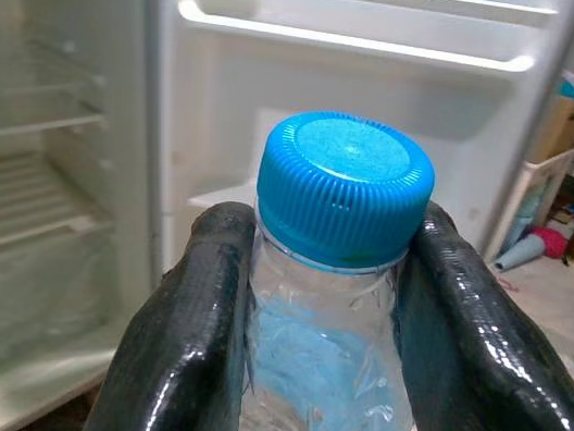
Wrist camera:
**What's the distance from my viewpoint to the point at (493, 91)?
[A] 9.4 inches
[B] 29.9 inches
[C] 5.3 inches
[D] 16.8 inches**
D

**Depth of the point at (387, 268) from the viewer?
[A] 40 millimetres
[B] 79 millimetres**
B

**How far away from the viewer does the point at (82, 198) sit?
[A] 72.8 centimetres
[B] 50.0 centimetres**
A

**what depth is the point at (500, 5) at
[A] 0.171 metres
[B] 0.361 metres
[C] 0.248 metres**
B

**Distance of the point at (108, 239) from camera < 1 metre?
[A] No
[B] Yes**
B

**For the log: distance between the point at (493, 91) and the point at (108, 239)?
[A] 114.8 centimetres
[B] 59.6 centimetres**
B

